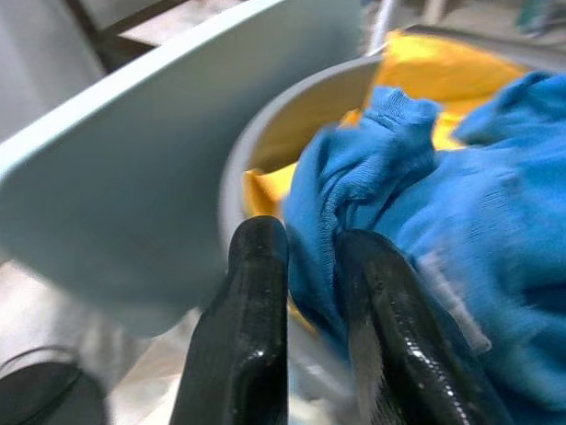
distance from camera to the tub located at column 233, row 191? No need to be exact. ~10 in
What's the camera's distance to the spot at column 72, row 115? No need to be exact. ~9 in
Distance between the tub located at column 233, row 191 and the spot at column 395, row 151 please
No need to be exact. ~5 in
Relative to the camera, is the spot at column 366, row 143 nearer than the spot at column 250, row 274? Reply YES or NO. NO
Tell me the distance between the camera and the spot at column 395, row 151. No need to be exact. ~5 in
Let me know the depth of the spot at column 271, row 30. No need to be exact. ~12 in
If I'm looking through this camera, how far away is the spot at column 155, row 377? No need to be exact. ~31 in
